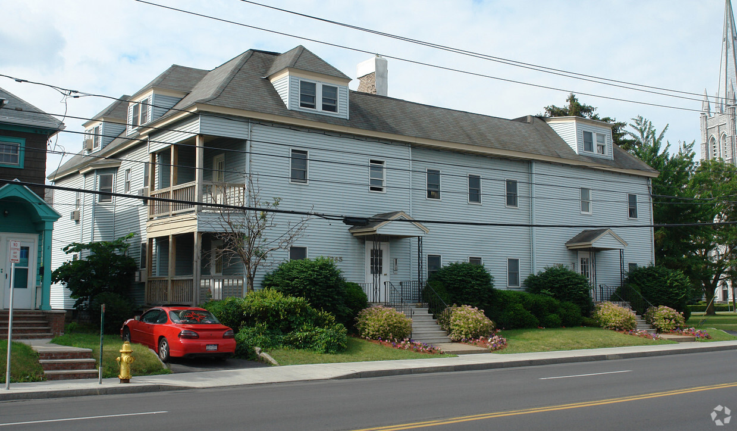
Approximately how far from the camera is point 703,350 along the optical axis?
80.1 ft

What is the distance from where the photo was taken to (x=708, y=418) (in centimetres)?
938

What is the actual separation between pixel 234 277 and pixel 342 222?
4992 mm

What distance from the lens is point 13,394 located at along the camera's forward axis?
484 inches

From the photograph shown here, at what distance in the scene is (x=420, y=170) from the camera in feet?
91.3

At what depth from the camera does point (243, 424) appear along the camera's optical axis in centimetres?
914

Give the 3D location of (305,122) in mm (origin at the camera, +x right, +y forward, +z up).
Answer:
(-2309, 24203, 3387)

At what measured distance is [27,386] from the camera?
13281 millimetres

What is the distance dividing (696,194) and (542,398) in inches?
1741

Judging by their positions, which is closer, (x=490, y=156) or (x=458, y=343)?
(x=458, y=343)

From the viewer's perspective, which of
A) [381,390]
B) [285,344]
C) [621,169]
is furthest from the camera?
[621,169]

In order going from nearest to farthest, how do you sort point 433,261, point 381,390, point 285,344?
point 381,390 → point 285,344 → point 433,261

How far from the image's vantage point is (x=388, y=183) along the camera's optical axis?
26594 mm

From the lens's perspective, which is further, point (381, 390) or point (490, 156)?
point (490, 156)

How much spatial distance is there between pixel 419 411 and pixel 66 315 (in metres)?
19.0

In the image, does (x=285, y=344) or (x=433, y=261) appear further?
(x=433, y=261)

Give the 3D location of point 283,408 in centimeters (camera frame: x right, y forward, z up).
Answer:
(-138, 1075, -313)

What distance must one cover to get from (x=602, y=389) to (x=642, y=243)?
24.5 meters

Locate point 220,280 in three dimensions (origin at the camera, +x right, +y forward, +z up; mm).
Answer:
(-5022, 22500, -2197)

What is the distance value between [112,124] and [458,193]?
17.0m

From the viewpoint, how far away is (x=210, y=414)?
10109 millimetres

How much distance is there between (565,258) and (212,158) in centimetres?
1736

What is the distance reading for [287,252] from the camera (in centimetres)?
2370
